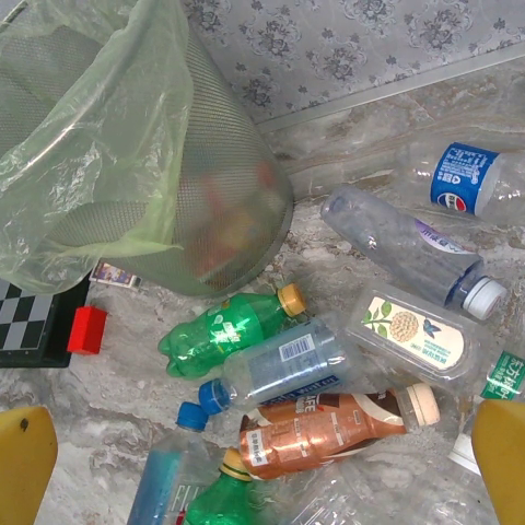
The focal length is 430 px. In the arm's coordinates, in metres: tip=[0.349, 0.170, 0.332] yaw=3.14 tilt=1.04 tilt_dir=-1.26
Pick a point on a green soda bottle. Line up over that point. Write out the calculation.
Green soda bottle: at (198, 345)
Going straight down, the gripper lands at: (456, 479)
Error right in the picture ~ -0.207 m
Error up in the picture ~ 0.130 m
Picture right, in the arm's axes = (cos(yaw), sin(yaw)) = (cos(3.14), sin(3.14)) = (-1.000, 0.002)
Picture up, in the arm's axes = (-sin(yaw), cos(yaw)) = (-0.002, -1.000)
Move = error right * picture right + error up * picture up = -0.207 * (-1.000, 0.002) + 0.130 * (-0.002, -1.000) = (0.207, -0.130) m
New position = tip + move = (0.349, 0.170) + (0.207, -0.130) = (0.556, 0.040) m
Length of the move = sqrt(0.207**2 + (-0.130)**2) = 0.244 m
Already lined up (within 0.02 m)? 0.244 >= 0.02, so no
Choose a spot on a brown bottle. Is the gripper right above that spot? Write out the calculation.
Brown bottle: at (307, 432)
Going straight down, the gripper lands at: (456, 479)
Error right in the picture ~ -0.096 m
Error up in the picture ~ 0.037 m
Picture right, in the arm's axes = (cos(yaw), sin(yaw)) = (cos(3.14), sin(3.14)) = (-1.000, 0.002)
Picture up, in the arm's axes = (-sin(yaw), cos(yaw)) = (-0.002, -1.000)
Move = error right * picture right + error up * picture up = -0.096 * (-1.000, 0.002) + 0.037 * (-0.002, -1.000) = (0.096, -0.037) m
New position = tip + move = (0.349, 0.170) + (0.096, -0.037) = (0.445, 0.133) m
Length of the move = sqrt(0.096**2 + (-0.037)**2) = 0.103 m
Lined up (within 0.02 m)? 0.103 >= 0.02, so no
